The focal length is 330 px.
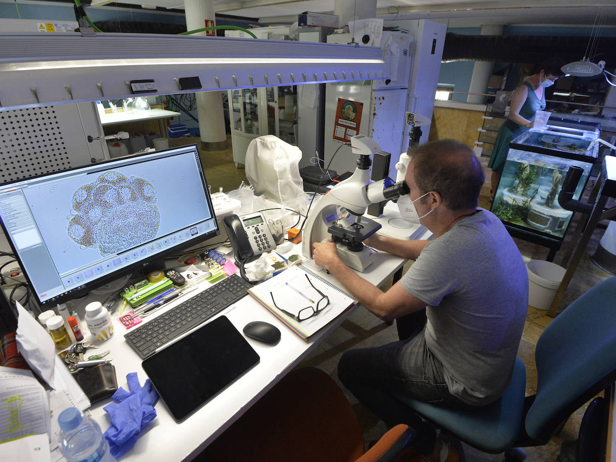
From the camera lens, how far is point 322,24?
226 cm

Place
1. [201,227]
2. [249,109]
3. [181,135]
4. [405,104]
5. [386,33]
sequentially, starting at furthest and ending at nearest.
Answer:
[181,135] → [249,109] → [405,104] → [386,33] → [201,227]

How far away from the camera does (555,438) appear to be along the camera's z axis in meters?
1.55

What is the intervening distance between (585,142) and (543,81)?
0.81 meters

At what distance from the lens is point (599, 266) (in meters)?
2.76

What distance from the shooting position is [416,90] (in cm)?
328

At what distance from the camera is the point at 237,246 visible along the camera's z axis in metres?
1.38

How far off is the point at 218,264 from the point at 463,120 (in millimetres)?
3982

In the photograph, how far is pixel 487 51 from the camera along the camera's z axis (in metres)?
5.28

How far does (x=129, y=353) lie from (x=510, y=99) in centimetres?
409

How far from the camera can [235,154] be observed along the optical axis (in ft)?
15.9

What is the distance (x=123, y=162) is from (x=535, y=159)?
291cm

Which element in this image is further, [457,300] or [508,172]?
[508,172]

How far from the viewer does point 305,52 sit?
1143 mm

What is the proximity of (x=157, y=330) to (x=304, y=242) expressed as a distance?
0.68 meters

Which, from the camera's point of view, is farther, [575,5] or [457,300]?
[575,5]

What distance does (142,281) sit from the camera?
1235mm

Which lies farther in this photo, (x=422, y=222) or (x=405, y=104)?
(x=405, y=104)

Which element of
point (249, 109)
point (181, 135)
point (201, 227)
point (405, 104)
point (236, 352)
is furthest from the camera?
point (181, 135)

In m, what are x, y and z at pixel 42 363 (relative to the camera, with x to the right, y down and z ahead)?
(-0.64, 0.32, 0.80)

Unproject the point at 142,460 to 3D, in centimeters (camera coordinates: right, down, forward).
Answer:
(-37, 52, 74)

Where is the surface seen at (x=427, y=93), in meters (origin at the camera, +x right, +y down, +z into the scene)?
(1.29, -1.49, 3.48)

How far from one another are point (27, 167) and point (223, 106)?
5.35 m
